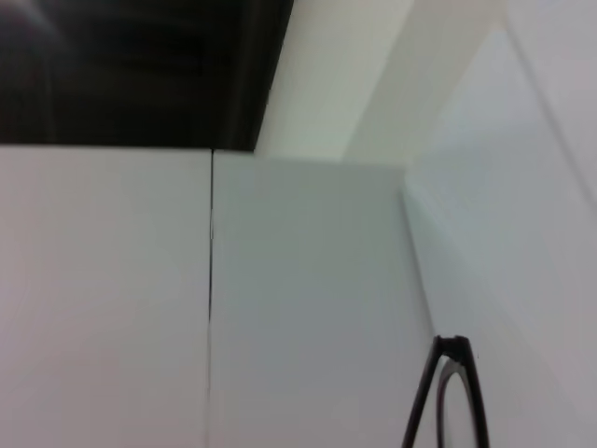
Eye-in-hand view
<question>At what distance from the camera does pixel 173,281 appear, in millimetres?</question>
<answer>765 millimetres</answer>
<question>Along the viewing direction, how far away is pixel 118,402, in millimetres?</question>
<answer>669 millimetres</answer>
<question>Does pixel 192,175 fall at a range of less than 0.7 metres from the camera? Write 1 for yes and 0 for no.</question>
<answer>0</answer>
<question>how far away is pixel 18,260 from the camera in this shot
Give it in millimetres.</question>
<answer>740 millimetres</answer>
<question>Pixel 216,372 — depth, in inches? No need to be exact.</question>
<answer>28 inches</answer>
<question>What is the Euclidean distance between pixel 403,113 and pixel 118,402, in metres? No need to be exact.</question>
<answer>0.61 metres</answer>
